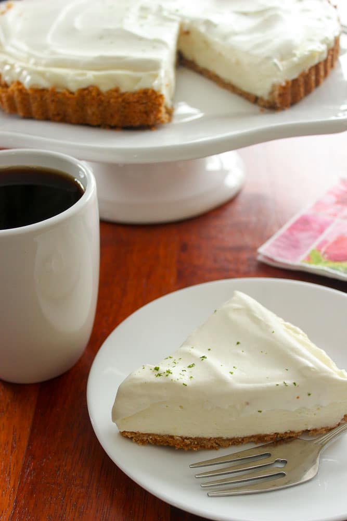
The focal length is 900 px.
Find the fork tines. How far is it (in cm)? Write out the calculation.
Position in the image: (245, 464)
Edges: (195, 477), (286, 462)
Span in the image = sqrt((286 - 195)^2 + (477 - 462)^2) = 92 px
True span ≈ 4.5 cm
Distance = focal length * true span / span in the image = 900 * 4.5 / 92 = 44.0 cm
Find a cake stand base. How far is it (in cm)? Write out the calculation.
Position in the image: (167, 187)
Edges: (98, 197), (243, 178)
Span in the image = sqrt((243 - 98)^2 + (197 - 178)^2) = 146 px
True span ≈ 10.4 cm
Distance = focal length * true span / span in the image = 900 * 10.4 / 146 = 64.1 cm
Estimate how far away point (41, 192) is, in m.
0.497
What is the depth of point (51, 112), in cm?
60.8
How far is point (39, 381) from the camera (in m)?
0.512
